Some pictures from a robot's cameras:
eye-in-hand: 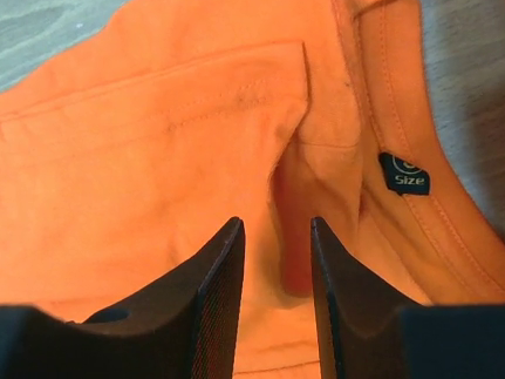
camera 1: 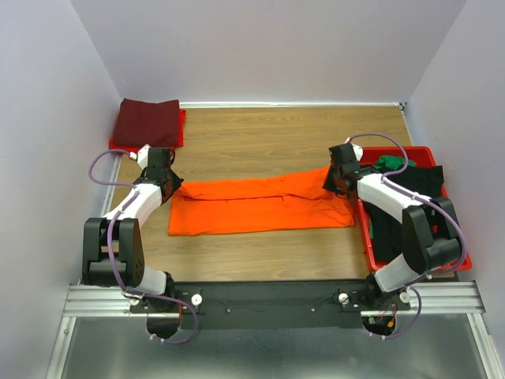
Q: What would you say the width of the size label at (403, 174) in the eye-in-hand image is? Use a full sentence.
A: The span of the size label at (403, 174) in the eye-in-hand image from edge to edge is 12mm.
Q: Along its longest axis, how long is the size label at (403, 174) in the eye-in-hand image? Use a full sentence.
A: Based on the photo, the length of the size label at (403, 174) in the eye-in-hand image is estimated at 19mm.
